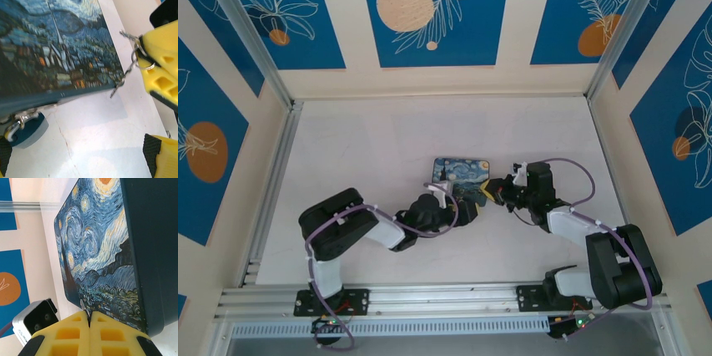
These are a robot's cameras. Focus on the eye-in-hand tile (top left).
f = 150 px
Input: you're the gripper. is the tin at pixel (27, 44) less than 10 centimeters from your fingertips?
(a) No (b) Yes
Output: (b) Yes
